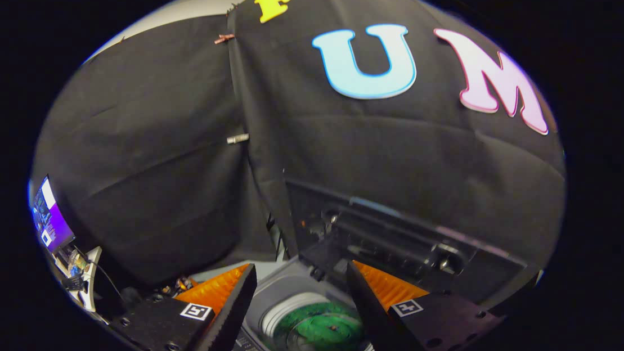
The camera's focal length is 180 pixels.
[request] depth of the point at column 153, row 142
I need it in centimeters. Answer in JSON.
[reply] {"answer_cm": 59}
[request] Need to know the nearer one: the point at column 215, row 194 or the point at column 282, row 234. Answer in JSON.
[reply] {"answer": "point at column 215, row 194"}
[request] Give the range difference of the point at column 353, row 69 relative to the point at column 444, row 233. I need it in centimeters. Answer in JSON.
[reply] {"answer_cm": 35}
[request] Quick one: the point at column 260, row 140 or the point at column 440, row 165, which is farther out from the camera? Answer in JSON.
[reply] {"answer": "point at column 260, row 140"}
